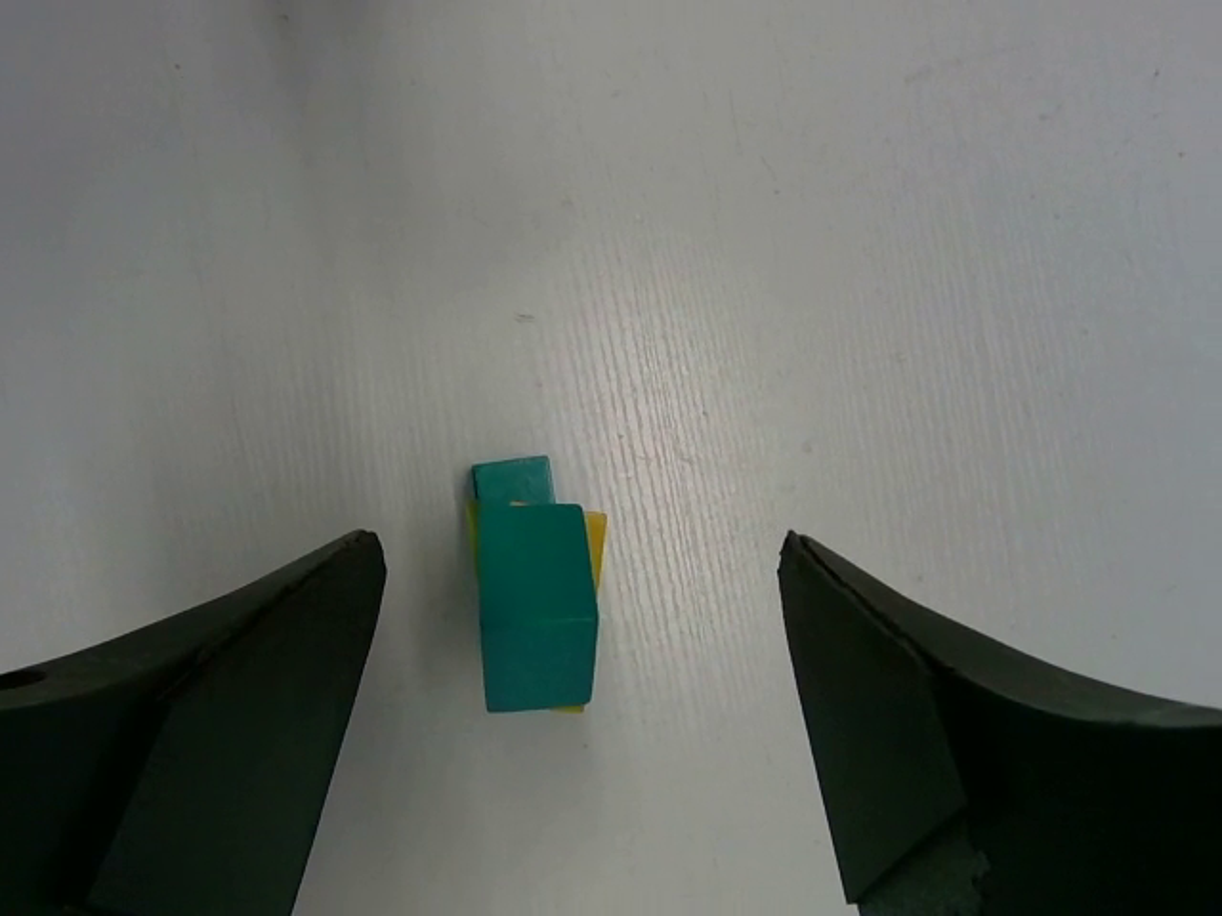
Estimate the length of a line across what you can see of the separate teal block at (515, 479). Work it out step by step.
Physical span ~ 2.5 cm
Edges: (472, 479), (550, 479)
Apparent span = 550 - 472 = 78 px
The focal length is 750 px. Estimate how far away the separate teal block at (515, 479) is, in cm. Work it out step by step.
Distance from the camera = focal length * physical span / apparent span = 750 * 2.5 / 78 = 24.0 cm
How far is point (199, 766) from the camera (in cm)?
8.5
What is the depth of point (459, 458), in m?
0.278
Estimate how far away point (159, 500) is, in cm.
26.2
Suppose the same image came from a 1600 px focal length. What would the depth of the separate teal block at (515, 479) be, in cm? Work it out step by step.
Distance from the camera = focal length * physical span / apparent span = 1600 * 2.5 / 78 = 51.3 cm
